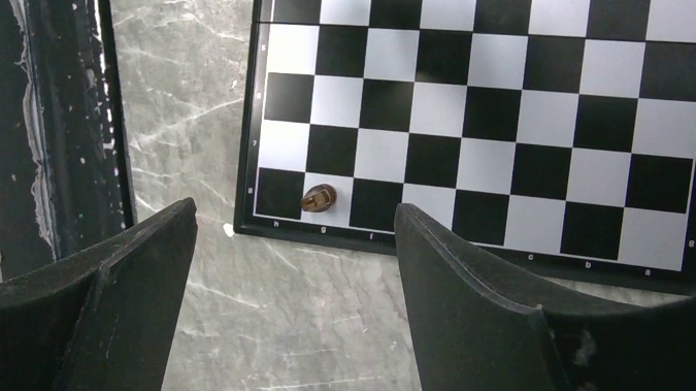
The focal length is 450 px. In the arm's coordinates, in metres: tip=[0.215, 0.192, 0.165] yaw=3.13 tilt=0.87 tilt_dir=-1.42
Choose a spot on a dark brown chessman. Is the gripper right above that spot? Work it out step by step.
Dark brown chessman: pixel (322, 195)
Where the gripper would land: (345, 183)
Offset right in the image ≈ -0.009 m
Offset up in the image ≈ -0.004 m
Image right, in the arm's axes = (cos(yaw), sin(yaw)) = (cos(3.13), sin(3.13)) = (-1.000, 0.012)
Image up, in the arm's axes = (-sin(yaw), cos(yaw)) = (-0.012, -1.000)
Move = offset right · image right + offset up · image up = -0.009 · (-1.000, 0.012) + (-0.004) · (-0.012, -1.000) = (0.009, 0.004) m
New position = tip + move = (0.215, 0.192) + (0.009, 0.004) = (0.224, 0.196) m
Distance to move = √(0.009² + 0.004²) = 0.010 m
Lined up (within 0.02 m)? 0.010 < 0.02, so yes
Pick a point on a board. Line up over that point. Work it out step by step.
Board: pixel (489, 82)
Where the gripper would land: (345, 183)
Offset right in the image ≈ 0.087 m
Offset up in the image ≈ 0.062 m
Image right, in the arm's axes = (cos(yaw), sin(yaw)) = (cos(3.13), sin(3.13)) = (-1.000, 0.012)
Image up, in the arm's axes = (-sin(yaw), cos(yaw)) = (-0.012, -1.000)
Move = offset right · image right + offset up · image up = 0.087 · (-1.000, 0.012) + 0.062 · (-0.012, -1.000) = (-0.088, -0.061) m
New position = tip + move = (0.215, 0.192) + (-0.088, -0.061) = (0.127, 0.131) m
Distance to move = √((-0.088)² + (-0.061)²) = 0.107 m
Lined up before moving (within 0.02 m)? 0.107 ≥ 0.02, so no
